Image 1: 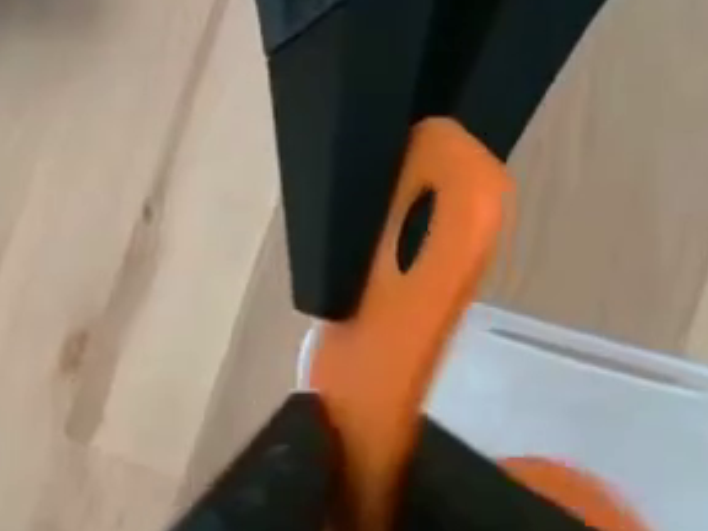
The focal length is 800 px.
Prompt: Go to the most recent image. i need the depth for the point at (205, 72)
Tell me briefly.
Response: About 29 centimeters from the camera.

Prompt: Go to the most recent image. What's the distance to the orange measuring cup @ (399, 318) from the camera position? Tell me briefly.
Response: Looks like 8 centimeters.

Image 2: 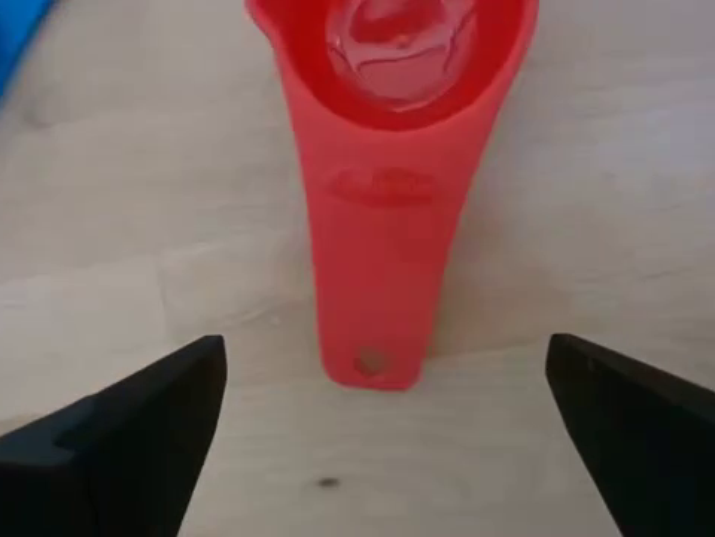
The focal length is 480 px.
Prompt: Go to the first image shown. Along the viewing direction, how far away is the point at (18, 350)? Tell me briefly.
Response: About 28 centimeters.

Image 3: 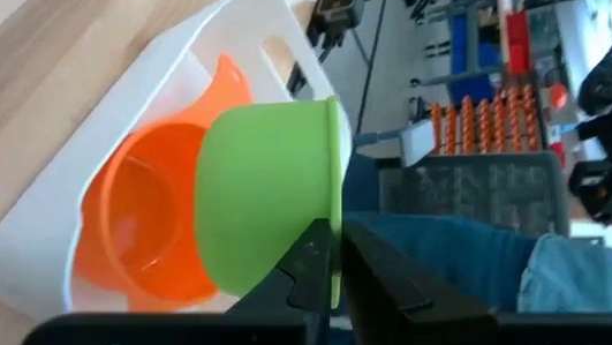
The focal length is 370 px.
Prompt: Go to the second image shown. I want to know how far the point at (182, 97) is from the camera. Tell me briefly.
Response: 15 centimeters, roughly.

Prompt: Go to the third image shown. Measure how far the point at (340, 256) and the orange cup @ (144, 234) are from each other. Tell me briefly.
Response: 15 centimeters

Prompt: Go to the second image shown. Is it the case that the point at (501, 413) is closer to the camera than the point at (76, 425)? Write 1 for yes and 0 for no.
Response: 0

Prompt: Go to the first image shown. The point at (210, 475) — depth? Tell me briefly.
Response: Maybe 27 centimeters.

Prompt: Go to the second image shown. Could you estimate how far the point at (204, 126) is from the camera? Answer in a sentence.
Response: Its depth is about 15 centimeters.

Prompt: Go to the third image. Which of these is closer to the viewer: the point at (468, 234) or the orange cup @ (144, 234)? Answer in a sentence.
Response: The orange cup @ (144, 234) is closer to the camera.

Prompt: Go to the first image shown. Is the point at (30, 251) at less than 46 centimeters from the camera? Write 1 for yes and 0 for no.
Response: 1

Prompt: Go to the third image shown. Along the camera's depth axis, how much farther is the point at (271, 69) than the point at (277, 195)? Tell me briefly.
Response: Roughly 14 centimeters.

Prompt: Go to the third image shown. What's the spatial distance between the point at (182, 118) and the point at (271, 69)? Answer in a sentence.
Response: I'd say 10 centimeters.

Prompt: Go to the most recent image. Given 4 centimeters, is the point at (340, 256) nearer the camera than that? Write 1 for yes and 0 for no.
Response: 0

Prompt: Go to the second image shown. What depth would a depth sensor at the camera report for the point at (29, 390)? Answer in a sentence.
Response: I'd estimate 16 centimeters.

